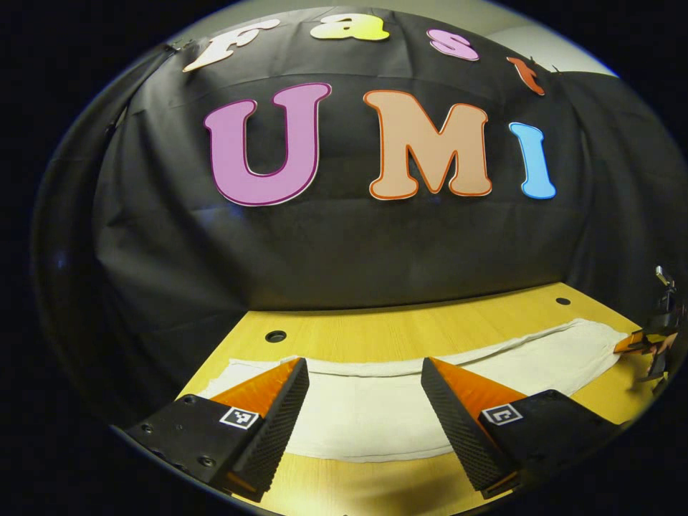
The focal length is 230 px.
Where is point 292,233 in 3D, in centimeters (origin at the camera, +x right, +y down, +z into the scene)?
(-11.5, -6.3, 50.2)

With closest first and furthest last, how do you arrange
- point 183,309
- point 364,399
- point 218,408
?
point 218,408, point 364,399, point 183,309

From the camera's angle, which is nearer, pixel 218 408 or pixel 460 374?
pixel 218 408

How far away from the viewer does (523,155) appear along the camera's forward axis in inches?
17.34

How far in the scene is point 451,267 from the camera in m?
0.53

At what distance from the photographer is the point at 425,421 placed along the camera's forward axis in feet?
0.76

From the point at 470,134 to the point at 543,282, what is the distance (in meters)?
0.61

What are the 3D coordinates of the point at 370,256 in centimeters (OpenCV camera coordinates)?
(6.1, -0.5, 52.2)

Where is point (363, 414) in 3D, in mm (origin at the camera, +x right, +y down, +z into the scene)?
(22, 254, 255)

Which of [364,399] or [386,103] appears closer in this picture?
[364,399]

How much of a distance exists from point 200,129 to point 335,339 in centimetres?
65.9

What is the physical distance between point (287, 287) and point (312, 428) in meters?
0.39

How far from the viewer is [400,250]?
20.23 inches

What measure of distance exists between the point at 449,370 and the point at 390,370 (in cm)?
26.7

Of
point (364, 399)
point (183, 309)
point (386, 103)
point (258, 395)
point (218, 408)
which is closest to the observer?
point (218, 408)

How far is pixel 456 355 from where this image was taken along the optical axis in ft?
1.17

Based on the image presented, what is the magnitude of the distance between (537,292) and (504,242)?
0.869ft

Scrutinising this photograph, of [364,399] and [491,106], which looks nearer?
[364,399]

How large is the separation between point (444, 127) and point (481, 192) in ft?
0.67

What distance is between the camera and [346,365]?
1.237 ft

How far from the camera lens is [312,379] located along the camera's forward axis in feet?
1.10

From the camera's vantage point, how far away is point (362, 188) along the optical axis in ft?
1.51

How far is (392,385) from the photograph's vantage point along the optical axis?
12.32 inches
